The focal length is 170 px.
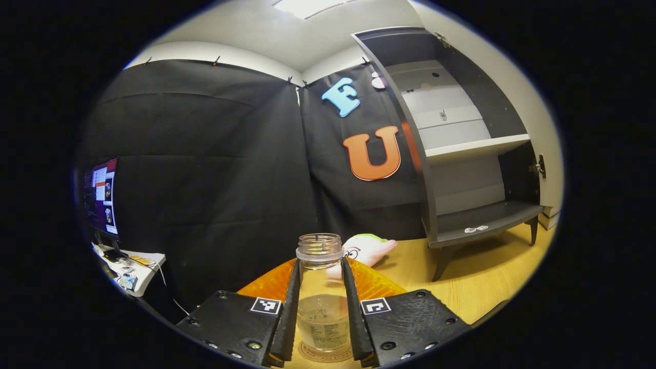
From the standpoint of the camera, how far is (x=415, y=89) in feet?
1.645

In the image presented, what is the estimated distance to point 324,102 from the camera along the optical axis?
38.91 inches

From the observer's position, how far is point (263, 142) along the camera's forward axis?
0.833 metres

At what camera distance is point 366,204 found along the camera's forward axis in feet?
2.684

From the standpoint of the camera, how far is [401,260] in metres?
0.459

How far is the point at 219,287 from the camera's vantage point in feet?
1.758

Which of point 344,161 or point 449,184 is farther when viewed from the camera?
point 344,161

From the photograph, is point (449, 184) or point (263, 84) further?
point (263, 84)

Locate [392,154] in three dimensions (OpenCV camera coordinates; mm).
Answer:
(321, -171, 737)

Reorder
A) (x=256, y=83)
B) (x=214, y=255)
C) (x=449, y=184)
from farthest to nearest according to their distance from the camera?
(x=256, y=83), (x=214, y=255), (x=449, y=184)

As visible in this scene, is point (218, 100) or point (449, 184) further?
point (218, 100)

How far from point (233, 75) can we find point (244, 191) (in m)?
0.891

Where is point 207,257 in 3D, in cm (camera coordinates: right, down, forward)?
(-56.5, 38.9, 55.6)

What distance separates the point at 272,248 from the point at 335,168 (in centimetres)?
60.3

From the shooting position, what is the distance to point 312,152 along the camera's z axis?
100.2 centimetres

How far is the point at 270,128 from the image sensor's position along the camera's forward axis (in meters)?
0.869

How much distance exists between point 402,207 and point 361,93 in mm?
796

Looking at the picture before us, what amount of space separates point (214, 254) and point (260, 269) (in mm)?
250

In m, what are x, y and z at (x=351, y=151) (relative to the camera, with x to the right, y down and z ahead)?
(0.134, -0.211, 0.867)

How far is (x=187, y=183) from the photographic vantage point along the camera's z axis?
1.824 ft

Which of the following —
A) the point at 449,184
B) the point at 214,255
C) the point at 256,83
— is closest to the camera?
the point at 449,184

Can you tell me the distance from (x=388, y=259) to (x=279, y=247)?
0.546 meters

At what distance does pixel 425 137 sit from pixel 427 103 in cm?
17.6
